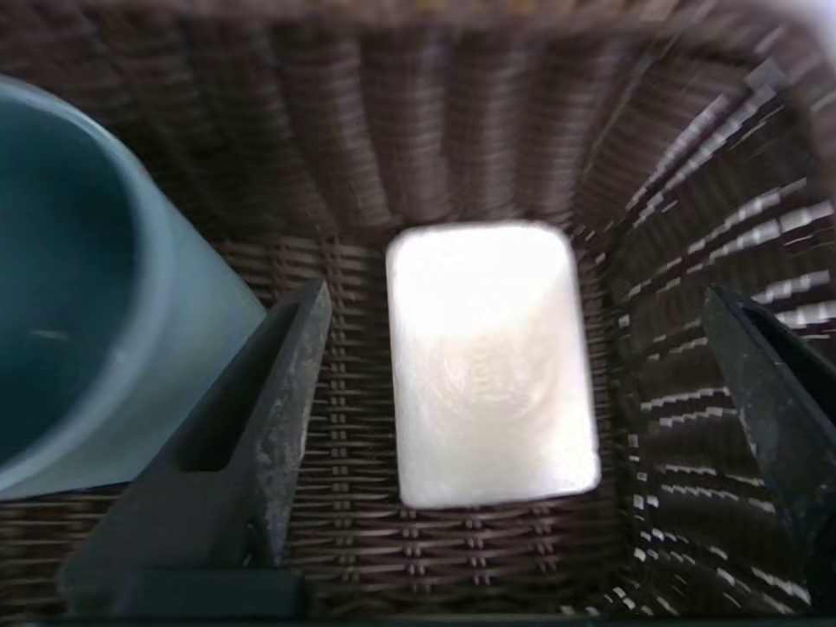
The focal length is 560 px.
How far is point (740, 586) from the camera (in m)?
0.146
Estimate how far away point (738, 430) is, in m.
0.149
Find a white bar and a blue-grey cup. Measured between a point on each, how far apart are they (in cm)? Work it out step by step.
White bar: pixel (489, 366), depth ≈ 17.2 cm
Blue-grey cup: pixel (28, 287), depth ≈ 14.3 cm
Gap in the image plane ≈ 12.2 cm
Depth gap = 17.2 - 14.3 = 2.9 cm
Total distance = √(gap in the image plane² + depth gap²) = √(12.2² + 2.9²) = 12.5 cm
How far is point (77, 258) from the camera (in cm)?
15.0
